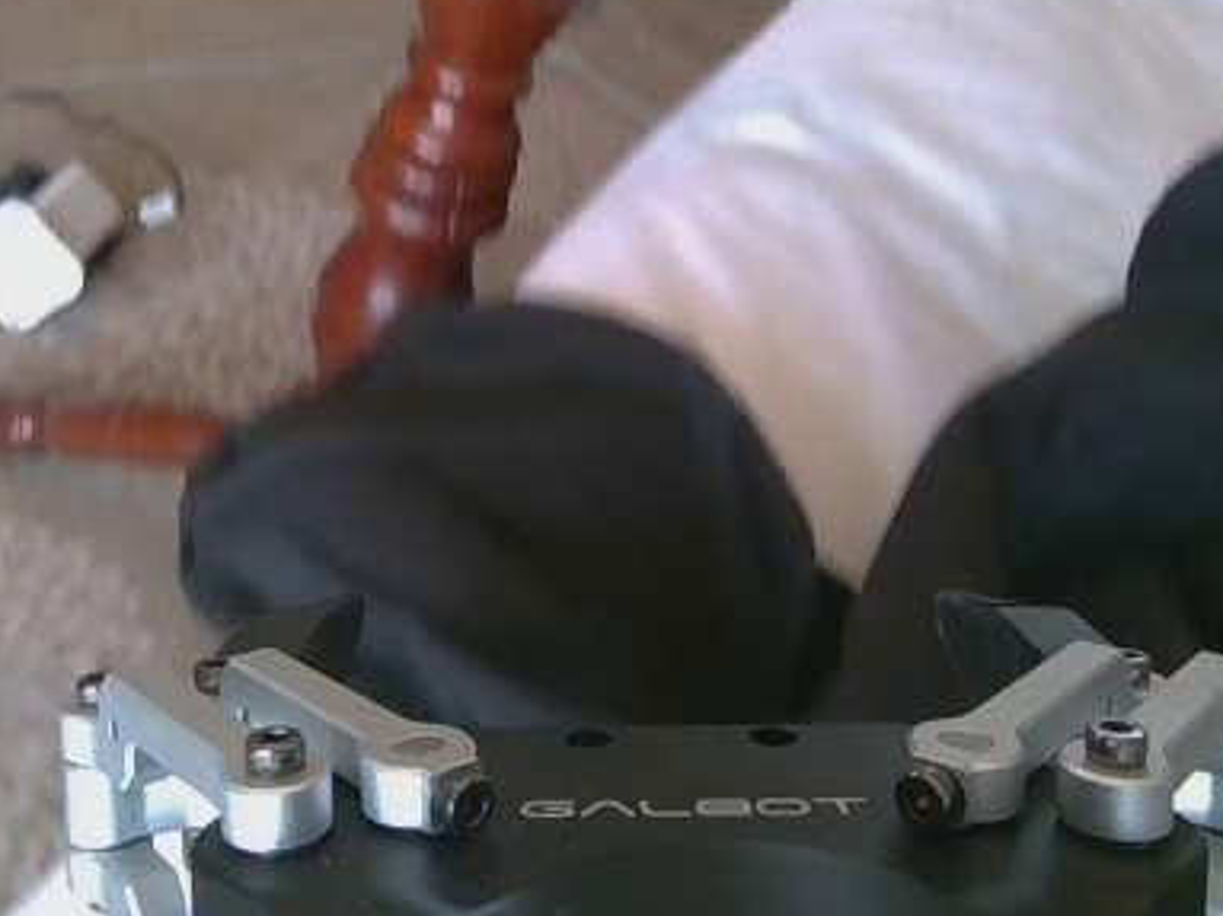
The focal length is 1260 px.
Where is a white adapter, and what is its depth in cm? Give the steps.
Position in the image: (23, 256)
Edge pixels: (9, 199), (78, 295)
Size in the image = √((78 − 9)² + (295 − 199)²) = 118 px
True size ≈ 10.7 cm
Distance from the camera = focal length × true size ÷ size in the image = 1260 × 10.7 ÷ 118 = 114.3 cm
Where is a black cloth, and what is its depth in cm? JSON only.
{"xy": [563, 528], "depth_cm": 30.6}
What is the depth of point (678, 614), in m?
0.298
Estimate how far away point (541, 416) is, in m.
0.334
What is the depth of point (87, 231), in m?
1.237
